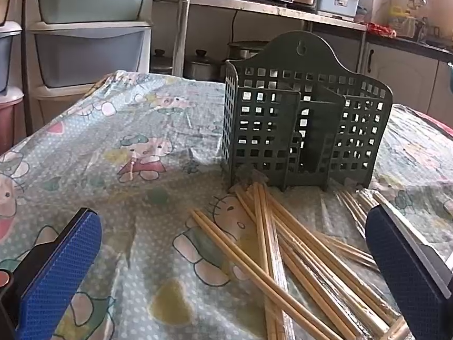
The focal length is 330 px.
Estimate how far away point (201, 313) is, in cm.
17.3
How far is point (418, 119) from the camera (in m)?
0.667
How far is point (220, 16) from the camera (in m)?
1.372
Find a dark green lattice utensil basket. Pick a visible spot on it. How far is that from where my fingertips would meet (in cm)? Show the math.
Where the fingertips would meet: at (227, 210), depth ≈ 13.1 cm
Dark green lattice utensil basket: at (303, 120), depth ≈ 32.2 cm
Ahead = object depth - fingertip depth = 32.2 - 13.1 = 19.1 cm
Right of the fingertips ≈ 7.6 cm
Down from the fingertips ≈ -3.9 cm
Total distance = √(ahead² + right² + down²) = √(19.1² + 7.6² + (-3.9)²) = 20.9 cm
